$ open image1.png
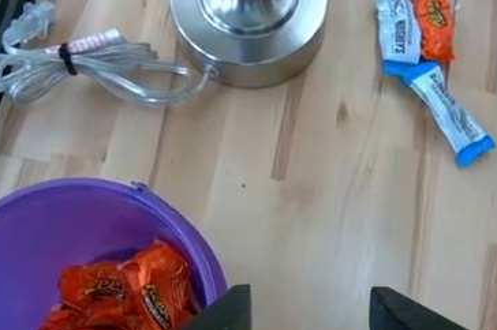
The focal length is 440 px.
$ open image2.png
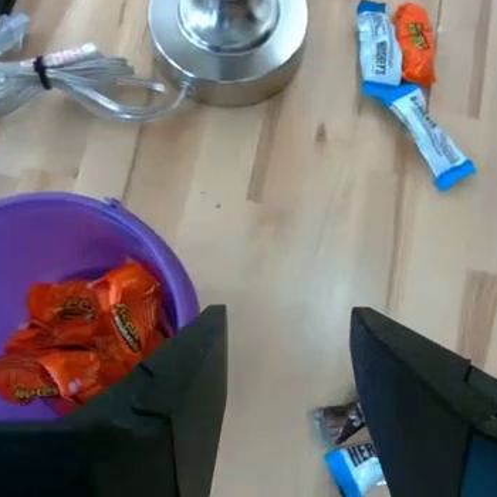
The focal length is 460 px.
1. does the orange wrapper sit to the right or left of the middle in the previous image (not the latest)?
right
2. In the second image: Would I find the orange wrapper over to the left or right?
right
